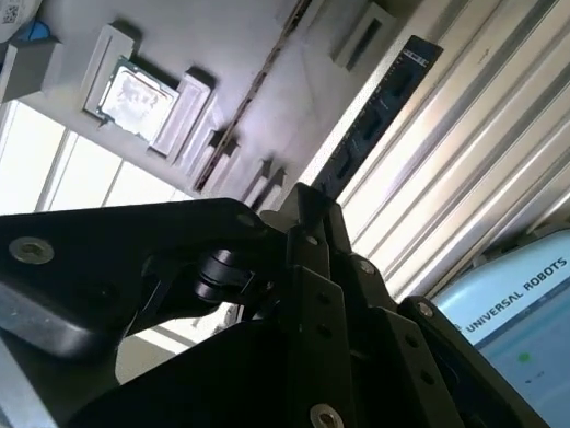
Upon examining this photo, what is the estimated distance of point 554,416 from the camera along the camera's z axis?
341 millimetres

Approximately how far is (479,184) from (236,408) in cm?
26.3

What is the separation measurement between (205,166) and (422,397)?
21.6cm

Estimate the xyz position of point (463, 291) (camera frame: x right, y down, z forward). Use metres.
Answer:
(0.121, 0.053, 0.287)

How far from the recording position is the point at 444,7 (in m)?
0.239

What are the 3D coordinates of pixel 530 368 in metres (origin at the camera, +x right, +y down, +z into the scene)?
(0.187, 0.118, 0.318)

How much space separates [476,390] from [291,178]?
0.200 metres

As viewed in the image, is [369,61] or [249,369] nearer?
[249,369]

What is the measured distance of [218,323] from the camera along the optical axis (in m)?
0.352

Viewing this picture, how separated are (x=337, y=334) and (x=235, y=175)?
0.208 m

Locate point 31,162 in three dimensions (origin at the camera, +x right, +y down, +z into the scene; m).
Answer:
(-0.170, -0.034, 0.294)

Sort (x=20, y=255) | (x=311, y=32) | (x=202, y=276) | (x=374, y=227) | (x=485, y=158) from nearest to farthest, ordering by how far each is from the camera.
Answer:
(x=20, y=255)
(x=202, y=276)
(x=311, y=32)
(x=485, y=158)
(x=374, y=227)

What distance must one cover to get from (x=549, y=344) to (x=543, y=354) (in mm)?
10

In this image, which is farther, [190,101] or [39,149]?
[39,149]

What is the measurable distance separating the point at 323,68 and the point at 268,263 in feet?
0.556

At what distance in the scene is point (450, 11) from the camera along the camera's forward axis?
240 mm

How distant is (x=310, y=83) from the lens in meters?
0.253

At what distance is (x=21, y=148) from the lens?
0.290 m

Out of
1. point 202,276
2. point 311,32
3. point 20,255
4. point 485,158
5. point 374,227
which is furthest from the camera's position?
point 374,227

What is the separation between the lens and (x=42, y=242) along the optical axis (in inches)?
3.01

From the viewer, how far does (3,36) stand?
219 mm

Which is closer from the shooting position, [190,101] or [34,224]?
[34,224]

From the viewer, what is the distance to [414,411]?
7.0 cm
